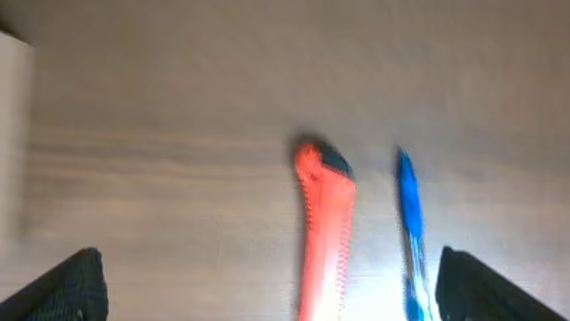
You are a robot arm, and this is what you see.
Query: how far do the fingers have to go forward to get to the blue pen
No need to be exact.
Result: About 8 inches
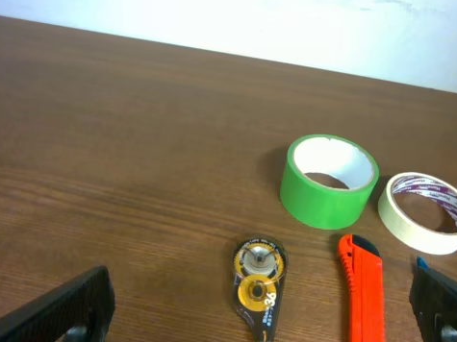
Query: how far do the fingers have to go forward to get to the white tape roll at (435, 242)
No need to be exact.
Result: About 6 inches
